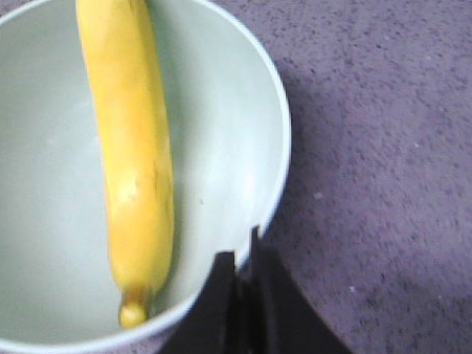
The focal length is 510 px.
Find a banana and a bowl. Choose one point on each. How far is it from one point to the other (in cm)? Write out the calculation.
Banana: at (118, 44), depth ≈ 27.2 cm
Bowl: at (6, 259), depth ≈ 28.3 cm
Gap in the image plane ≈ 13.1 cm
Depth gap = 28.3 - 27.2 = 1.1 cm
Distance = √(gap in the image plane² + depth gap²) = √(13.1² + 1.1²) = 13.1 cm
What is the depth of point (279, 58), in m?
0.37
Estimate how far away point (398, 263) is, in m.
0.30
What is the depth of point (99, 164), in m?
0.34
